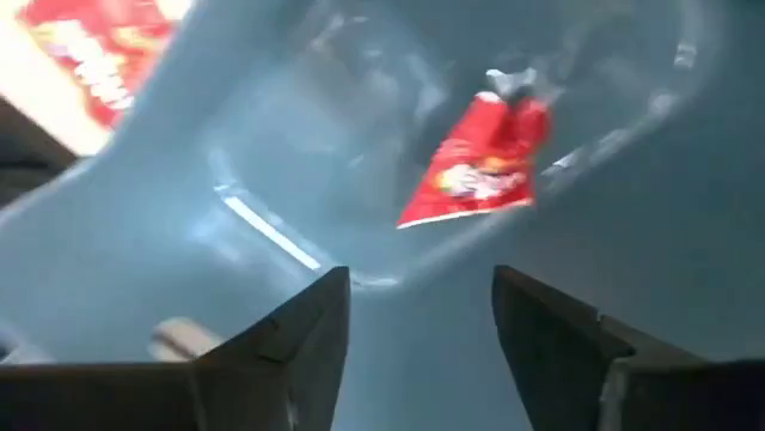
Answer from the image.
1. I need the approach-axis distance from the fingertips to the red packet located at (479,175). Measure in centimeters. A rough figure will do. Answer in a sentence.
The axial distance from the jaws to the red packet located at (479,175) is 8 centimeters.
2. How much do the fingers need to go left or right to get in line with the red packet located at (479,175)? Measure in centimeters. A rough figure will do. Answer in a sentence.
Relative to the jaws, the side-to-side position of the red packet located at (479,175) is 3 centimeters right.
